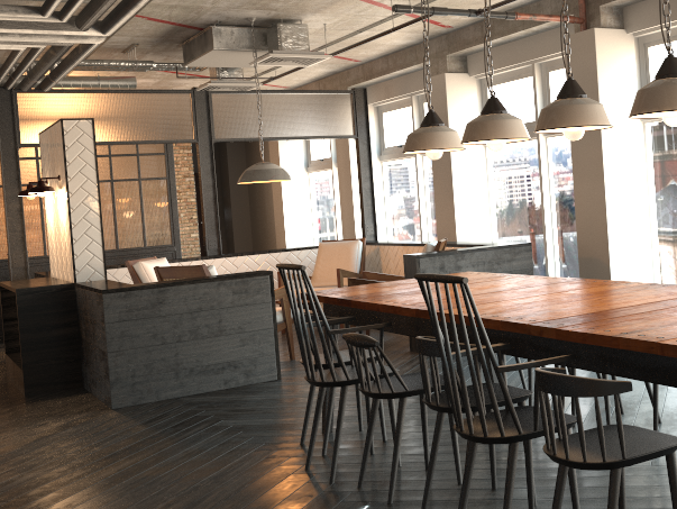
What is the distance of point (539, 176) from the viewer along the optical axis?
9541 millimetres

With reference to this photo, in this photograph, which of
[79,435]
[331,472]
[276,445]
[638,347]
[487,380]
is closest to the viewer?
[638,347]

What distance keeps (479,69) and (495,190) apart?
1.38 m

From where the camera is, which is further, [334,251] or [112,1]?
[334,251]

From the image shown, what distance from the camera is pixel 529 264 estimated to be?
8271 millimetres

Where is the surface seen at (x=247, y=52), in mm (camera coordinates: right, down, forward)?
(-858, -2008, 9662)

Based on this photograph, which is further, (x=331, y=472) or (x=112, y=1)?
(x=112, y=1)

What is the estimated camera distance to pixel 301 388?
6.99 meters

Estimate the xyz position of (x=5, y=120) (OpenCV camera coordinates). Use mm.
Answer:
(-3332, -1403, 10735)

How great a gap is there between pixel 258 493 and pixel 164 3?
5.20 metres

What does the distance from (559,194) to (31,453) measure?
217 inches

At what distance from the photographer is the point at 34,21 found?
7.31m

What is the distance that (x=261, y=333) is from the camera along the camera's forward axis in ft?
24.2

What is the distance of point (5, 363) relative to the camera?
10001mm

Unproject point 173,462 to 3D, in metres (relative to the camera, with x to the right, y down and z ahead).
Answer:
(-0.82, 1.09, 5.32)

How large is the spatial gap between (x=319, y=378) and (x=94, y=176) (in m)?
4.03

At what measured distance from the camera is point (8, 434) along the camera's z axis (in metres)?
6.59

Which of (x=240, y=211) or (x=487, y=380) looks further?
(x=240, y=211)

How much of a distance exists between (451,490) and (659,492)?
924mm

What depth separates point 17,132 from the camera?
1075 centimetres

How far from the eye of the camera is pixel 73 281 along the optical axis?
810 cm

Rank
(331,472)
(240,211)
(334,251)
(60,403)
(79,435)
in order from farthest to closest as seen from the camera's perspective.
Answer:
(240,211) → (334,251) → (60,403) → (79,435) → (331,472)

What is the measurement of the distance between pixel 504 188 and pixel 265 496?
6523 millimetres
